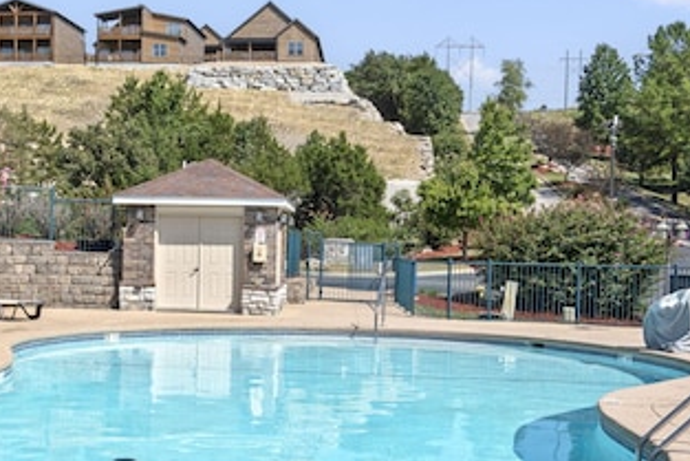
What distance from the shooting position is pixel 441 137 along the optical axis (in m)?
77.0

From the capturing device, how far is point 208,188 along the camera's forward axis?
70.0ft

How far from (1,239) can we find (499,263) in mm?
10635

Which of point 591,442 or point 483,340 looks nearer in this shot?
point 591,442

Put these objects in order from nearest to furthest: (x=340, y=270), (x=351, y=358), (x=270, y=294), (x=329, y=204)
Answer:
(x=351, y=358) → (x=270, y=294) → (x=340, y=270) → (x=329, y=204)

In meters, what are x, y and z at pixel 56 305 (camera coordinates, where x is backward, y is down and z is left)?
(-21.45, 1.59, 6.14)

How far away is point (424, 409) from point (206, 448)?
3.80m

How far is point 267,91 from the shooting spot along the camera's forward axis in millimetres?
79708

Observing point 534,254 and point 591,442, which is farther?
point 534,254

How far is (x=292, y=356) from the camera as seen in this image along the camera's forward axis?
17.4 m

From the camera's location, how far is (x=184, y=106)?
45594 millimetres

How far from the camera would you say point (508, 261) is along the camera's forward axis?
23.7m

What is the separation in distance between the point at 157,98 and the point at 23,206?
17.8 metres

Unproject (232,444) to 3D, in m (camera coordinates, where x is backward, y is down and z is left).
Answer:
(-10.57, 2.21, 1.16)

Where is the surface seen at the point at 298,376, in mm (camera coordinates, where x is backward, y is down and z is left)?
(-15408, 2179, 699)

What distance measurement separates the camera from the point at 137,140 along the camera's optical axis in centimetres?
3465

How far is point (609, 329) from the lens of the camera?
809 inches

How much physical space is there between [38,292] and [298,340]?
6202 mm

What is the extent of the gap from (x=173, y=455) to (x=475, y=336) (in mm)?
9820

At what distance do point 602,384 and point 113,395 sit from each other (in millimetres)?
7193

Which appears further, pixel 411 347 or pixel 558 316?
pixel 558 316

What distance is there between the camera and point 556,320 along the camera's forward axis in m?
22.3

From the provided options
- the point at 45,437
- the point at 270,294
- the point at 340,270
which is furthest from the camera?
the point at 340,270
